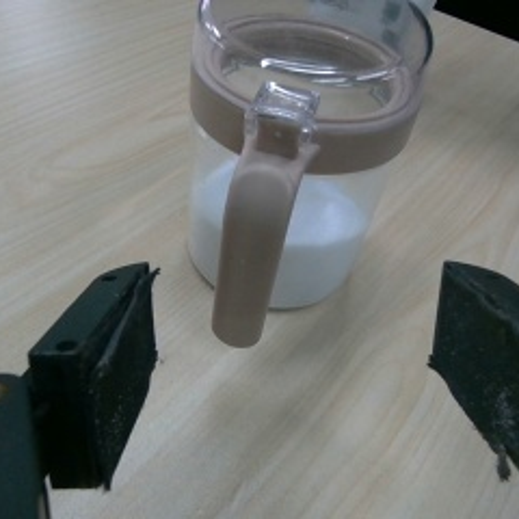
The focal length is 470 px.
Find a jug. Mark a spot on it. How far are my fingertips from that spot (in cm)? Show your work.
Where the fingertips would meet: at (299, 291), depth ~ 11.4 cm
Jug: at (299, 163), depth ~ 12.8 cm
Ahead = object depth - fingertip depth = 12.8 - 11.4 = 1.4 cm
Right of the fingertips ~ 0.1 cm
Down from the fingertips ~ -3.4 cm
Total distance = sqrt(ahead**2 + right**2 + down**2) = sqrt(1.4**2 + 0.1**2 + (-3.4)**2) = 3.7 cm
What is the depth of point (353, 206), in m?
0.17
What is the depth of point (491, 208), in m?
0.27
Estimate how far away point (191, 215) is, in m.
0.20
